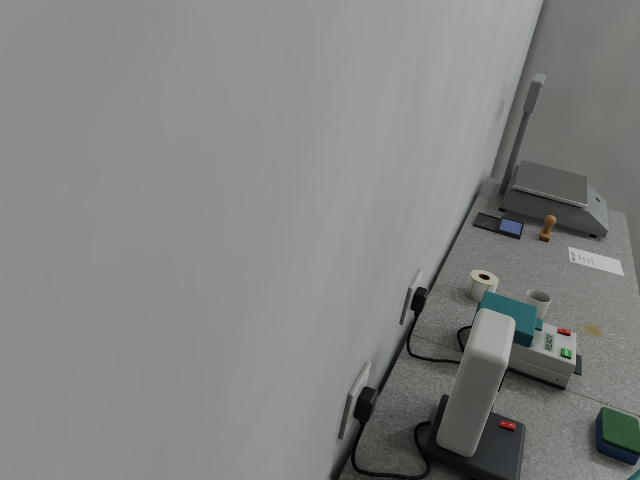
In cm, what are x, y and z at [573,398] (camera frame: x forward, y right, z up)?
(115.1, 48.9, -30.6)

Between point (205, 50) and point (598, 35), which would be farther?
point (598, 35)

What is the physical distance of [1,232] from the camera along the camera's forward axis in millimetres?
163

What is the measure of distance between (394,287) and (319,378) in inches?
13.32

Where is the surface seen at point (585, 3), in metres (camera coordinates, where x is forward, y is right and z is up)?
(2.358, 1.050, 0.935)

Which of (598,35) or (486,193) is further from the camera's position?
(598,35)

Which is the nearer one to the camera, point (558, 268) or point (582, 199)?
point (558, 268)

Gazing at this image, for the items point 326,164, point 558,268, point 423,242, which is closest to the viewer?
point 326,164

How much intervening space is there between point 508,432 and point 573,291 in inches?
26.46

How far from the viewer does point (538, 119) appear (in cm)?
258.3

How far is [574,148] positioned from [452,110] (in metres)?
1.887

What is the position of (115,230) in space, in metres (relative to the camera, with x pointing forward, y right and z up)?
(0.211, -0.072, 0.003)

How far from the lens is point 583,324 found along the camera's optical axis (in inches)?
55.29

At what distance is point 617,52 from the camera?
237.9 centimetres

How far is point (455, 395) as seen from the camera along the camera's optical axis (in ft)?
2.922

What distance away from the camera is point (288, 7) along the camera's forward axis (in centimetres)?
28.5

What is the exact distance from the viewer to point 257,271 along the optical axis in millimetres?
353

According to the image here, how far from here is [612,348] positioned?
1.331 metres

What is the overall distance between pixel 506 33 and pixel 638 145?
142.8cm

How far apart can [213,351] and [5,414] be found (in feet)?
0.481

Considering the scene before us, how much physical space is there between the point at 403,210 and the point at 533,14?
164.2cm

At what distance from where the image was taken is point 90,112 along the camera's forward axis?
0.181m

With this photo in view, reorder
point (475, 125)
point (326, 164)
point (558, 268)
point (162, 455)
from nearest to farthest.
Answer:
point (162, 455) < point (326, 164) < point (475, 125) < point (558, 268)
